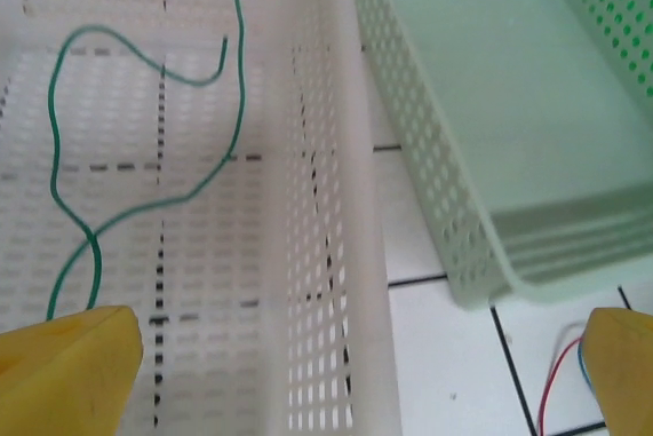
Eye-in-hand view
Which way, and how far, should the hand shift sideways to be centered on the white basket located at (x=336, y=25)? Tell me briefly.
For the white basket located at (x=336, y=25): 1.3cm to the left.
In the approach direction, what's the distance between the fingertips and the white basket located at (x=336, y=25)? Tell me briefly.
Something like 18.4cm.
To point directly at the white basket located at (x=336, y=25), which way does the arm need to shift in the wrist camera view, upward or downward? Tell me briefly.
Up in the wrist-cam view.
